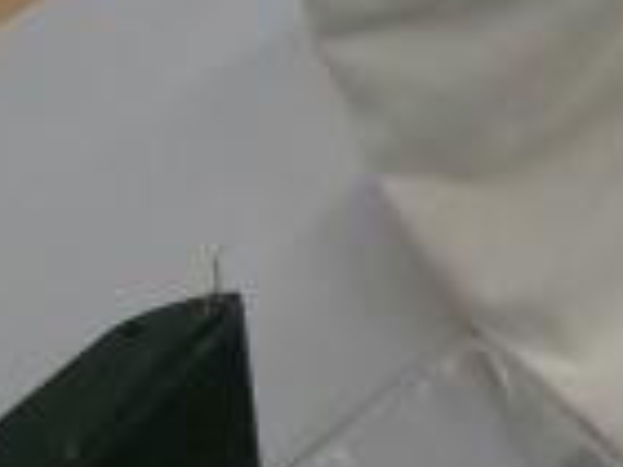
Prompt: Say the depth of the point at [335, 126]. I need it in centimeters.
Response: 34.2 cm

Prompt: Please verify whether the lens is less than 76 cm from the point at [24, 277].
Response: yes

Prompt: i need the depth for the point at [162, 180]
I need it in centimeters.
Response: 35.3 cm

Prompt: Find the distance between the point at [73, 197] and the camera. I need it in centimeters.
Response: 36.1 cm

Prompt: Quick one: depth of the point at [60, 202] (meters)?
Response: 0.363 m

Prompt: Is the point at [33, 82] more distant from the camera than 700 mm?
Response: no

